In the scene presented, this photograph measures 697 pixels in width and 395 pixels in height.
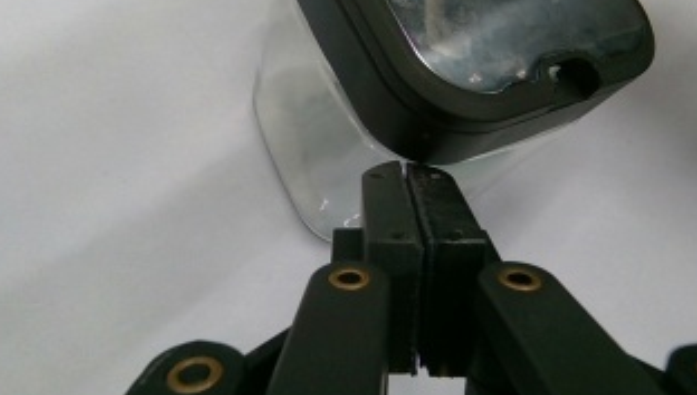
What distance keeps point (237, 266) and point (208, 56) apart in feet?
0.261

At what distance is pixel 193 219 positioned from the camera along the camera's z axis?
0.153 metres

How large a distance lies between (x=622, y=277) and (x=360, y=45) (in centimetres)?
15.4

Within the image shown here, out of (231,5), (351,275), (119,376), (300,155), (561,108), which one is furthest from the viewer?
(231,5)

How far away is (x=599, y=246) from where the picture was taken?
7.65 inches

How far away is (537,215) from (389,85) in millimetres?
118

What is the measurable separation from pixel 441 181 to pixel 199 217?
86mm

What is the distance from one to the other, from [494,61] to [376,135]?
3.0 centimetres

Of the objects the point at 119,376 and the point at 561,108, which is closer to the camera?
the point at 561,108

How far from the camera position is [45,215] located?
0.141 metres

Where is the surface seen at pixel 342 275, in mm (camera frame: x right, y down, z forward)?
(-1, 12, 76)

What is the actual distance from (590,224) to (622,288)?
0.028 m

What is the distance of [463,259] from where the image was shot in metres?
0.079

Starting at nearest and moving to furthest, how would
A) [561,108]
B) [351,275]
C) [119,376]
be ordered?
[351,275]
[561,108]
[119,376]

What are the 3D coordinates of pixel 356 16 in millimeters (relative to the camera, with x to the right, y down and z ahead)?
(2, -36, 97)

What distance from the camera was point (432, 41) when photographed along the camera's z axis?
99 mm

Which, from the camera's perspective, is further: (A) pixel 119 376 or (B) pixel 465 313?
(A) pixel 119 376

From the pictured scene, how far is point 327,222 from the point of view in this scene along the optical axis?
0.529 ft

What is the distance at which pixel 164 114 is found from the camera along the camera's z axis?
0.538 feet

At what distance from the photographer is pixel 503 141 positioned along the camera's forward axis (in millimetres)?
102

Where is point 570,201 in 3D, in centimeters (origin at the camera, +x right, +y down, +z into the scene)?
(9.2, 0.2, 19.9)

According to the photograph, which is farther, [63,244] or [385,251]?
[63,244]

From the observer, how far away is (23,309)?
0.429ft
